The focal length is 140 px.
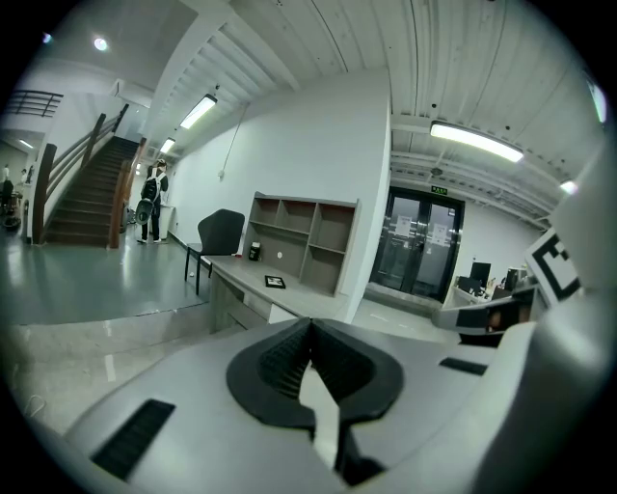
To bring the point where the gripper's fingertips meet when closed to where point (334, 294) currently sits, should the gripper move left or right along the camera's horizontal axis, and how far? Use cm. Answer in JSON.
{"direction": "right", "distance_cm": 15.3}

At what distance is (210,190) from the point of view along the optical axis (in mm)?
1911

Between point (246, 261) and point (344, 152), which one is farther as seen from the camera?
point (246, 261)

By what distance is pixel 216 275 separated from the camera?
1.039 meters

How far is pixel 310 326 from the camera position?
10.2cm

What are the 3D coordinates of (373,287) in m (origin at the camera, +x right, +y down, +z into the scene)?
(1.577, 0.944, 3.228)

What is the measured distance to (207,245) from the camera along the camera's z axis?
1078 mm

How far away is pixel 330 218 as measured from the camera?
1.008 m

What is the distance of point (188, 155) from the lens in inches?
108.19

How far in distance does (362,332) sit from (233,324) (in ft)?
5.228

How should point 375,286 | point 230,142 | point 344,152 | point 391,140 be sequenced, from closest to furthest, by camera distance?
point 344,152
point 230,142
point 391,140
point 375,286

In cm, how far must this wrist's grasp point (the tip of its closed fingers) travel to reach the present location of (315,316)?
53.6

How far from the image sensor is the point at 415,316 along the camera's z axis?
2.432 m

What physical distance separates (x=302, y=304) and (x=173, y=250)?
9.372ft

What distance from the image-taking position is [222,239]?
46.60 inches

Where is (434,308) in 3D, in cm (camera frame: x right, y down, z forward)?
(291.6, 139.9, 257.6)

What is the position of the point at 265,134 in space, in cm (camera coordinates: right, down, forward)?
(-47.8, -130.1, 139.9)

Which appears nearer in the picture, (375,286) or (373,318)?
(373,318)

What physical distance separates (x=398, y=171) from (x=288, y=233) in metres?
3.145

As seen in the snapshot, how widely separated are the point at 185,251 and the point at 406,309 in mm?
4687

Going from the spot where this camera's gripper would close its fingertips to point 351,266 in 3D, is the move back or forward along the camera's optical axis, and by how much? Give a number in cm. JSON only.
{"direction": "forward", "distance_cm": 82.0}

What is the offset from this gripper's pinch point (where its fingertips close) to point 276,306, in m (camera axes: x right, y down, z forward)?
(-0.160, 0.236, 0.568)

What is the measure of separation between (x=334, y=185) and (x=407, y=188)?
10.218 ft

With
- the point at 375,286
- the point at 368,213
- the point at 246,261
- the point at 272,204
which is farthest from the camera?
the point at 375,286

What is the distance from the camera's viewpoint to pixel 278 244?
1.211 m

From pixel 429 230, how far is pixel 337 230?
10.412ft

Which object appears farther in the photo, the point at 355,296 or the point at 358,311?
the point at 358,311
